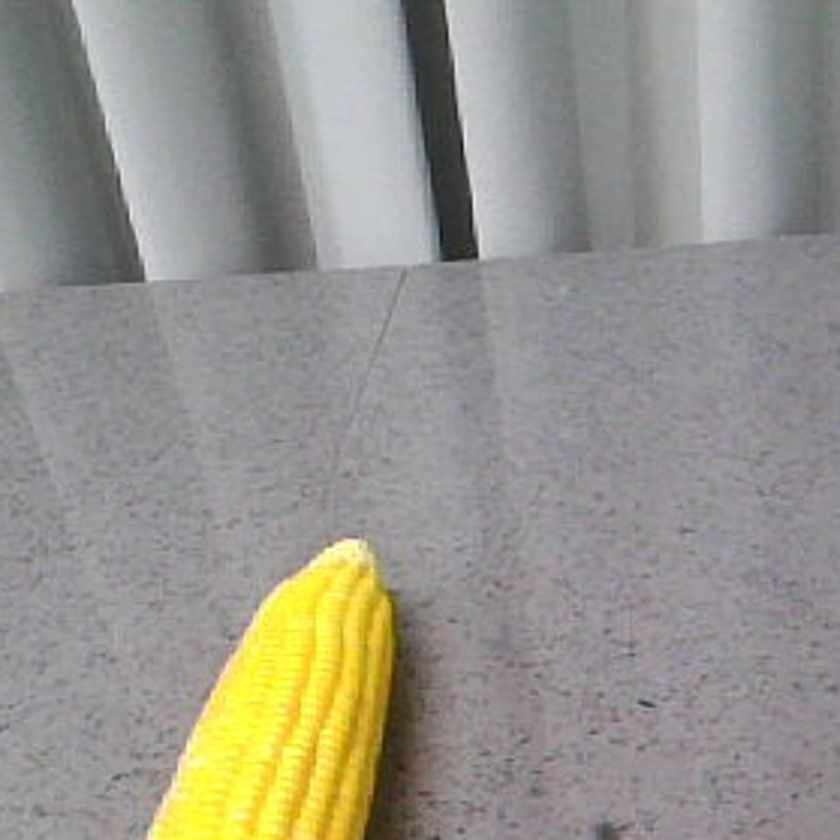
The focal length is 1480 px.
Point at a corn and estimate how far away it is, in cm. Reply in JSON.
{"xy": [266, 796], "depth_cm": 35.1}
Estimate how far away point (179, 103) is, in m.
0.728
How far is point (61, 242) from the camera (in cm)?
77.4
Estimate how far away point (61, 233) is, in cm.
77.1
